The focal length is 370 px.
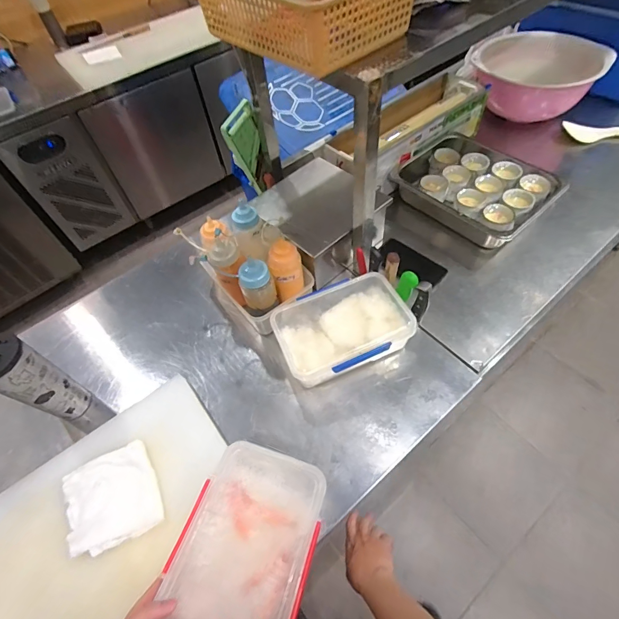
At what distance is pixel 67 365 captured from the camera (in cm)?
78.8

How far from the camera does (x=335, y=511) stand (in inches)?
23.94

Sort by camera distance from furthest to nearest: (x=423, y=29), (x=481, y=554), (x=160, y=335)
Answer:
(x=481, y=554) → (x=160, y=335) → (x=423, y=29)

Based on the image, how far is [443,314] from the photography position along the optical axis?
805mm

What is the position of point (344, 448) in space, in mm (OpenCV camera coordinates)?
(63, 248, 655)

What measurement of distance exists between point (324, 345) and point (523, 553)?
1.154 metres

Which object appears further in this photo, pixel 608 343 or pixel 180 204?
pixel 180 204

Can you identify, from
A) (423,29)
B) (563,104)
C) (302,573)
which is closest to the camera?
(302,573)

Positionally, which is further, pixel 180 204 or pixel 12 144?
pixel 180 204

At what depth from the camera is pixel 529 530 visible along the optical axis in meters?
1.269

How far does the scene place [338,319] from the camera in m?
0.720

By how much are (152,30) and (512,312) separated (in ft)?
6.887

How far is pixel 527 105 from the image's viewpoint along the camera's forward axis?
3.674 feet

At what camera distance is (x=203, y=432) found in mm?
703

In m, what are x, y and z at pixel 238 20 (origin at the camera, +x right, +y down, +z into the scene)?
(-0.113, -0.461, 0.584)

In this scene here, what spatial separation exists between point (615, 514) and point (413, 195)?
52.78 inches

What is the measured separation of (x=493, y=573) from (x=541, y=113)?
148.0cm

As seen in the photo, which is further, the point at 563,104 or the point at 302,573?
the point at 563,104

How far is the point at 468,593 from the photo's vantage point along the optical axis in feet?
3.911

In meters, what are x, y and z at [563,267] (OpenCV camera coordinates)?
(0.583, -0.097, 0.843)

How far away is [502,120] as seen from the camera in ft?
3.922

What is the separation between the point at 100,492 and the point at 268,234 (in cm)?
55.9

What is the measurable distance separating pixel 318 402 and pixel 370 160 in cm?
45.0
